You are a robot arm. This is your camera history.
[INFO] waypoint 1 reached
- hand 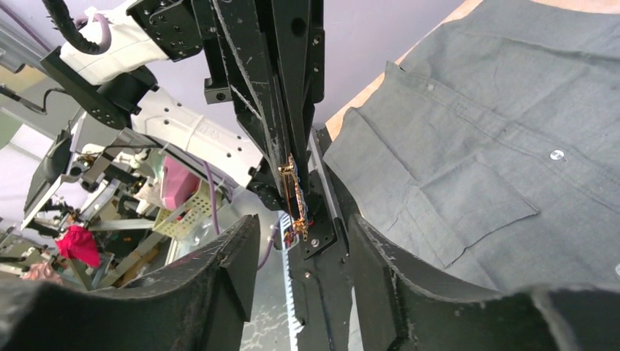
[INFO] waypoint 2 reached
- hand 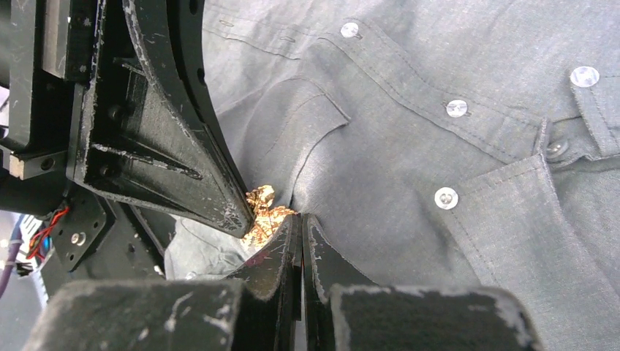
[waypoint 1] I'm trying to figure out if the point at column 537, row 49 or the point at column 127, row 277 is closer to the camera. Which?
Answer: point at column 537, row 49
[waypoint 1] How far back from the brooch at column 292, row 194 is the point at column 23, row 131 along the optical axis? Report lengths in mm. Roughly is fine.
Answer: 2821
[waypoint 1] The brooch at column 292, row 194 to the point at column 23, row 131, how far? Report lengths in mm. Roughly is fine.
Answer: 3950
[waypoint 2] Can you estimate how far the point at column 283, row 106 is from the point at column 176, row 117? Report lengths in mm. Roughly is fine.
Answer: 80
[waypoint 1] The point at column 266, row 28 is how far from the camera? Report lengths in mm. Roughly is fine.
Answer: 158
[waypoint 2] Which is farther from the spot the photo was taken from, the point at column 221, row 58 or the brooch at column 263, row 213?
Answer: point at column 221, row 58
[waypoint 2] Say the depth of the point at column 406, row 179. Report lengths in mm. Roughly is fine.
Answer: 190
